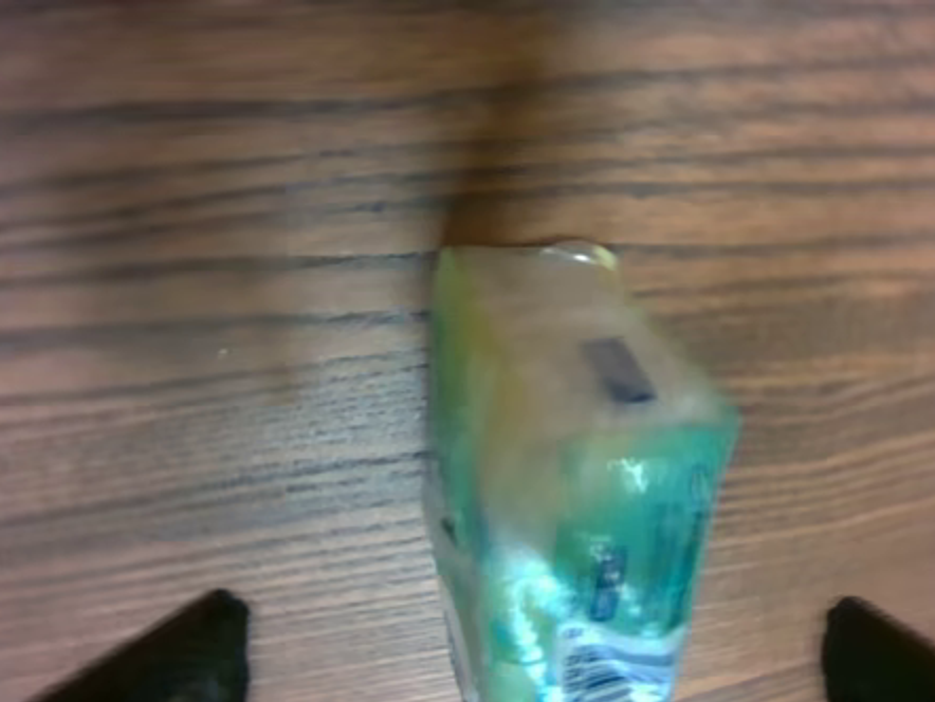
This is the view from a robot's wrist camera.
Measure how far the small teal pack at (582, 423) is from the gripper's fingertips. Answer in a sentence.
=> Measured from the fingertips, the small teal pack at (582, 423) is 3.4 cm away.
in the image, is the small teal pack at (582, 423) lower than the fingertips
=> No.
